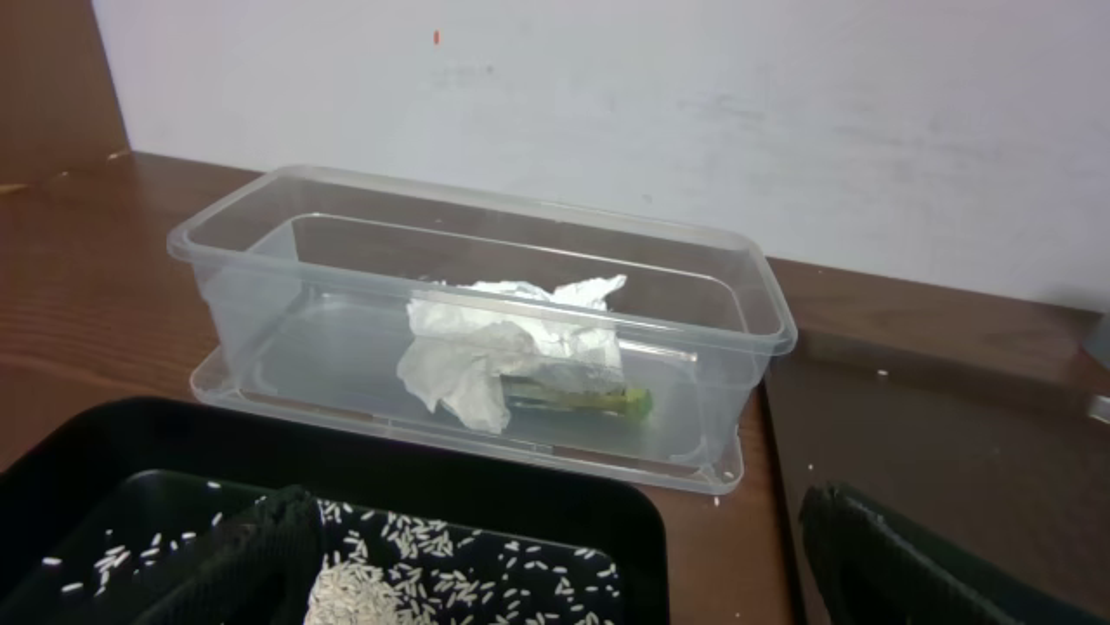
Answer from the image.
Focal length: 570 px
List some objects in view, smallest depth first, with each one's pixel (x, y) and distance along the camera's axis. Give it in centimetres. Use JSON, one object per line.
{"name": "clear plastic container", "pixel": [307, 278], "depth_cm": 27.7}
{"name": "black tray", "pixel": [130, 471], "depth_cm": 27.9}
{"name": "white crumpled tissue", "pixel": [458, 355], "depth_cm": 30.5}

